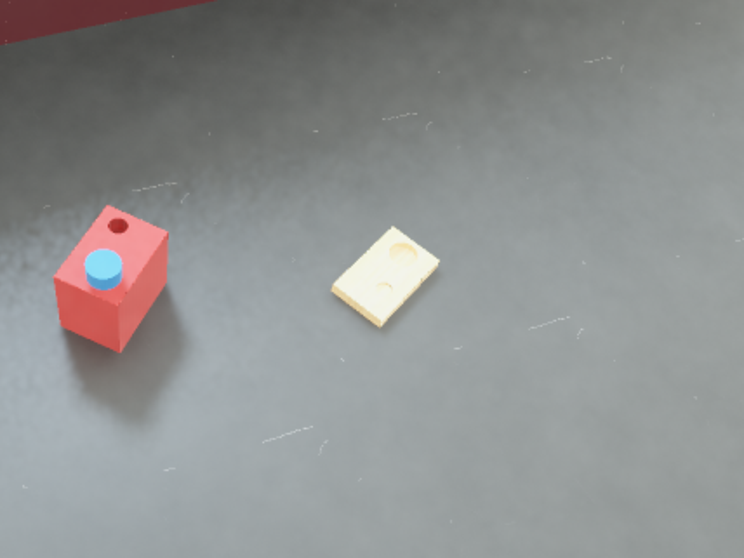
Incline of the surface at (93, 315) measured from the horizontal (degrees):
90
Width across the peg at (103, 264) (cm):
3
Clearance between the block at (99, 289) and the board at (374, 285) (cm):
14
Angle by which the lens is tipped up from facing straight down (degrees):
37
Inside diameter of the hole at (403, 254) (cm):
3
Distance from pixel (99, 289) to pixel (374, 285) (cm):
24
